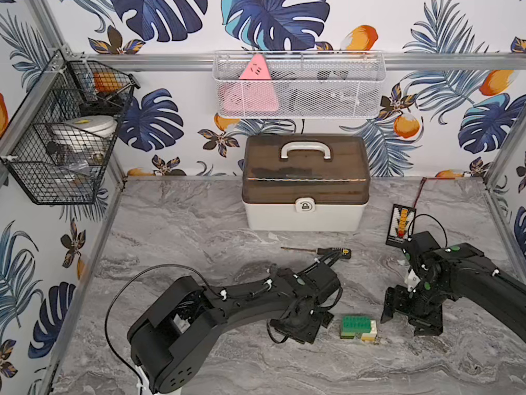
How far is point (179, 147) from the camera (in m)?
1.181
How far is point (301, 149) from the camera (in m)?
1.012
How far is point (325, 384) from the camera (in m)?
0.845
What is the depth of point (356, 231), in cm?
109.1
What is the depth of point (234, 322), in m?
0.548
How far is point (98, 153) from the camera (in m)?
0.861
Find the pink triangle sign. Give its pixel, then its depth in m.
(254, 87), 0.946 m
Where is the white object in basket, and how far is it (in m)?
(93, 128), 0.816 m
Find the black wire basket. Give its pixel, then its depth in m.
(59, 148), 0.956 m
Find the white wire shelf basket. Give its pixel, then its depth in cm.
(302, 84), 95.4 cm
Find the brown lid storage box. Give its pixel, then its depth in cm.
(290, 183), 94.5 cm
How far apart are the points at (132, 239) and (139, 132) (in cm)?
31.4
